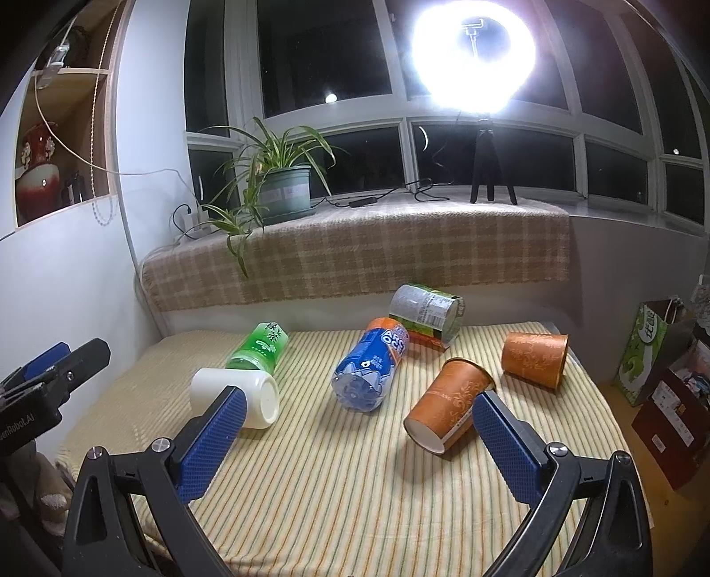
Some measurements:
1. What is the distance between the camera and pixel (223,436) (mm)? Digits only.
83
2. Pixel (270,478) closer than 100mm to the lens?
No
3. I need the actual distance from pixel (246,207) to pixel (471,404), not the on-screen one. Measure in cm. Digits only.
43.1
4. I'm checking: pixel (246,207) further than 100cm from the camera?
No
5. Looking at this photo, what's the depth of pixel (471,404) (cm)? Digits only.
23.6
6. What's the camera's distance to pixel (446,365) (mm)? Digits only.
283
